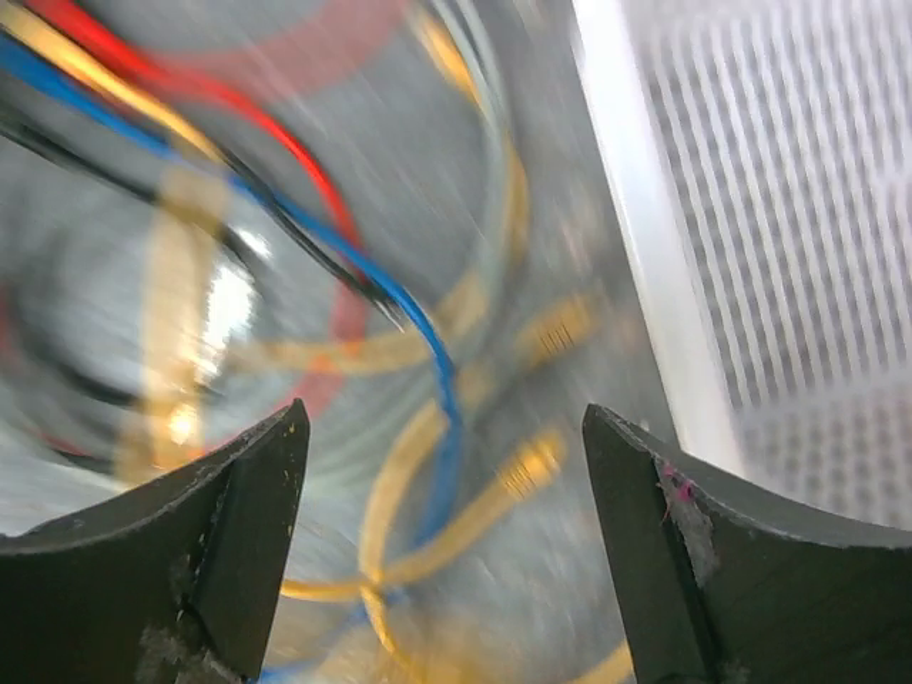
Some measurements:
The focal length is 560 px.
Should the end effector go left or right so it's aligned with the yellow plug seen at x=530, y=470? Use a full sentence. The side of the gripper that the yellow plug seen at x=530, y=470 is on is the right.
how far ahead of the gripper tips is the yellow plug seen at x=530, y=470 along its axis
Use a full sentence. Along the gripper's pointing direction, the yellow plug seen at x=530, y=470 lies ahead of the fingertips by 5.4 cm.
